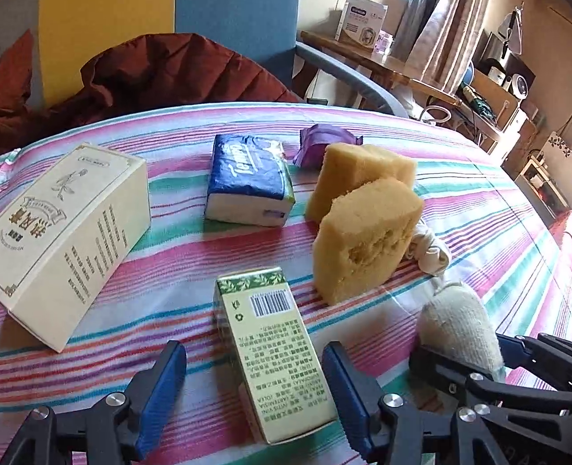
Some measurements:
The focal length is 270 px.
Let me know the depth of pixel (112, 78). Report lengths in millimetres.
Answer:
The depth is 315 millimetres.
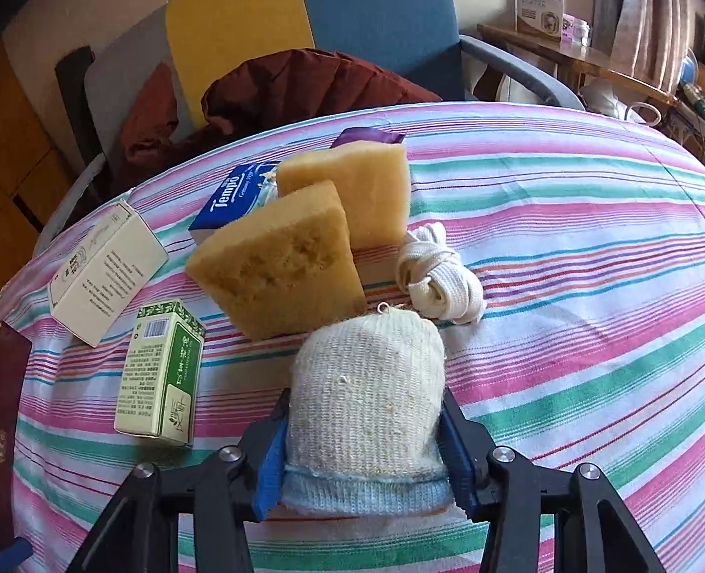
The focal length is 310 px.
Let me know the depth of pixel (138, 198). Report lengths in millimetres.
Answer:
The depth is 286 millimetres.
